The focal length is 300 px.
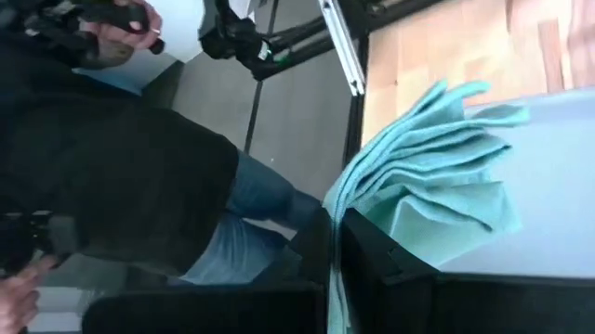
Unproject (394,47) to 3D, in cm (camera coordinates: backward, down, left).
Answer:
(-43.5, -17.5, -13.3)

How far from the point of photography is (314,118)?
1.633m

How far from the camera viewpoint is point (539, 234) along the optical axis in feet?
0.867

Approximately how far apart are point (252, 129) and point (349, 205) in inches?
79.11

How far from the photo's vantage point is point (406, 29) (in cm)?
42.9

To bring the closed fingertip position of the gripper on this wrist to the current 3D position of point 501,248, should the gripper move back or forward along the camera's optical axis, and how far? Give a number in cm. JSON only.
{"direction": "forward", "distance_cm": 17.0}

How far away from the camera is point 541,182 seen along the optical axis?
27.4cm

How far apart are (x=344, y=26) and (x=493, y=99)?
228 mm

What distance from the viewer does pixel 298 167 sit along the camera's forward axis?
1618mm

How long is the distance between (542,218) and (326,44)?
39.9 cm

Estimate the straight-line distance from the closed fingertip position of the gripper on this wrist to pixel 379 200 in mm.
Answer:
19

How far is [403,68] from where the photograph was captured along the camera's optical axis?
414mm

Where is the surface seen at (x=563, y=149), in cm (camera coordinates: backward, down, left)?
(-27.0, -1.7, -23.5)

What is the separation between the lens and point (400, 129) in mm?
105

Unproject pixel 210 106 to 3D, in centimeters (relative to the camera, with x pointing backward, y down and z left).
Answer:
(-268.5, -55.6, 81.9)

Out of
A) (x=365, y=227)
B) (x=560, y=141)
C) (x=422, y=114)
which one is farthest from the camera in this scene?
(x=560, y=141)

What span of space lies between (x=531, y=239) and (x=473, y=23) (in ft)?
0.849

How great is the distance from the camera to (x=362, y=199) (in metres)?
0.108

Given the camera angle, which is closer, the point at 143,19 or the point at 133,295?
the point at 133,295

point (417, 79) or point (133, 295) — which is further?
point (417, 79)

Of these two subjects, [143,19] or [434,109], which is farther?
[143,19]

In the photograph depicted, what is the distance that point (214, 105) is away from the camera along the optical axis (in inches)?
104.13

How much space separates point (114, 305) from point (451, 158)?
0.106 meters

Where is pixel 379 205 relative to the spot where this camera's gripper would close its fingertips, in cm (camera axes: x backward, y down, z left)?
(-0.5, -0.5, -1.8)

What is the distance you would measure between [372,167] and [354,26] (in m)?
0.435

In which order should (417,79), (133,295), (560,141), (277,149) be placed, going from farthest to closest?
(277,149) > (417,79) > (560,141) > (133,295)

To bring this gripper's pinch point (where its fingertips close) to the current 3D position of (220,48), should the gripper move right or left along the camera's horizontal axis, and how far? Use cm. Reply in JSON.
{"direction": "left", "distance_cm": 16.3}
